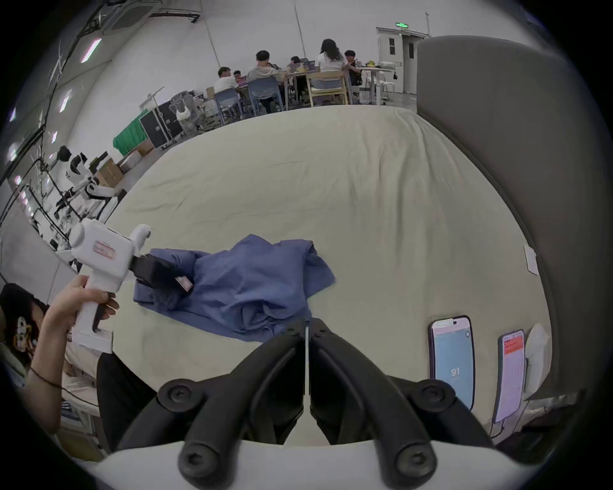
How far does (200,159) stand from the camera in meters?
0.735

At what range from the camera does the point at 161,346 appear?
0.246 meters

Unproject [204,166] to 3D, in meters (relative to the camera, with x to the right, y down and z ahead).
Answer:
(-0.438, -0.341, 0.658)

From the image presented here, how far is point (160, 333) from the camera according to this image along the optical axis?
10.35 inches

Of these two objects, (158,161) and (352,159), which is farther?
(158,161)

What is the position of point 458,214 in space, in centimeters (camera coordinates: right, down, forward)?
(34.7, -7.1, 31.8)

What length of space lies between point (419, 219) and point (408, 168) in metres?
0.200

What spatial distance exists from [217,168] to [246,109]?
353.6cm

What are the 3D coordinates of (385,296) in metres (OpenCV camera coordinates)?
(0.121, 0.079, 0.255)

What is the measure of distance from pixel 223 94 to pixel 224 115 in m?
0.930

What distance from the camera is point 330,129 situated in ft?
2.176

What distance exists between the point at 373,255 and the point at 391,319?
113 mm

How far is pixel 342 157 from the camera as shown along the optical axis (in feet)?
1.636

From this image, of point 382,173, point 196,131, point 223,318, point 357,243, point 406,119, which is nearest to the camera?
point 223,318

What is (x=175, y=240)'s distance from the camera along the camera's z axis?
41.0cm

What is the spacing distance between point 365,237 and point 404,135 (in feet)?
1.845

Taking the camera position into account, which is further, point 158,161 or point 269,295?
point 158,161

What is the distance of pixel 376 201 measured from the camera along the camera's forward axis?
372 mm

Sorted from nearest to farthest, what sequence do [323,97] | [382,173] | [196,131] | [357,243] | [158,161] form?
[357,243]
[382,173]
[158,161]
[323,97]
[196,131]

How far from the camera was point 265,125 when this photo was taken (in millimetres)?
851

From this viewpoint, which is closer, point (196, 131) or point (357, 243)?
point (357, 243)

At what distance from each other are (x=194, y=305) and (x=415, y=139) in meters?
0.841

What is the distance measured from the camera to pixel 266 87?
207.4 centimetres
